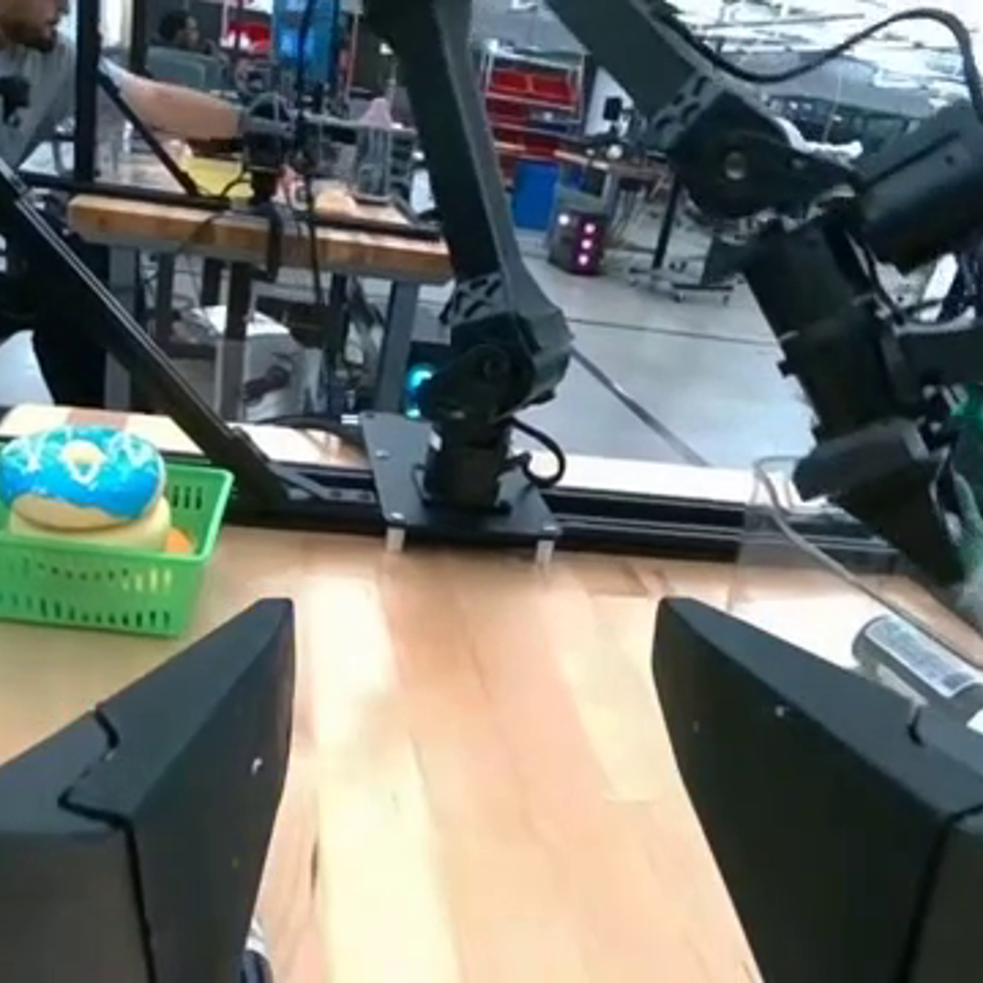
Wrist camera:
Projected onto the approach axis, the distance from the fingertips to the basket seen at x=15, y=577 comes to 29.4 centimeters.
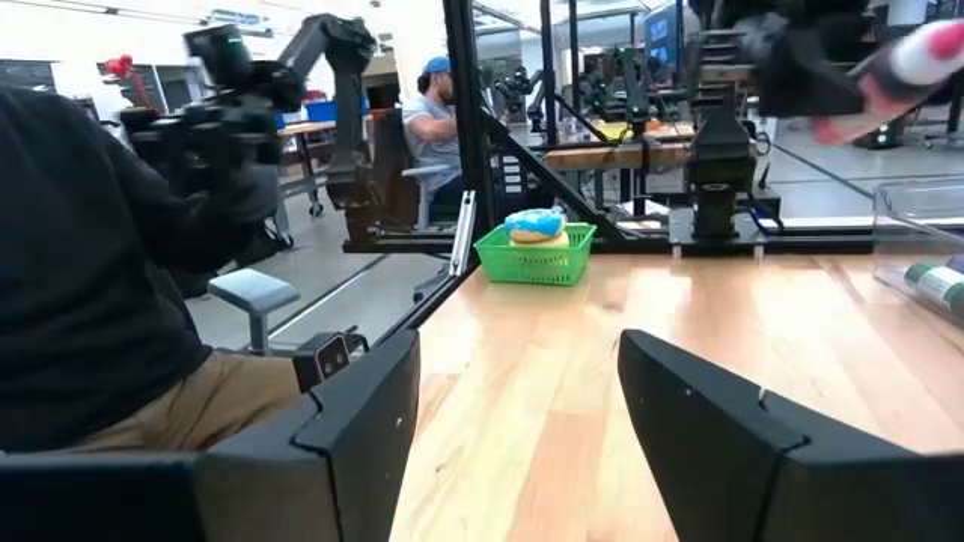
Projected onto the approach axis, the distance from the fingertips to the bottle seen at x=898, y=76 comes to 21.9 centimeters.
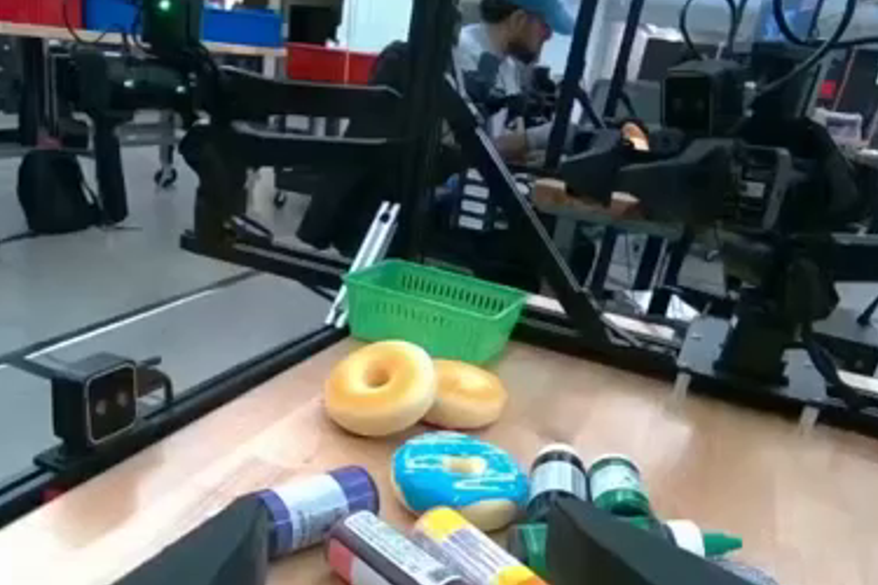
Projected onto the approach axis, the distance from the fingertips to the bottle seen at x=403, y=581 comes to 20.3 centimeters.
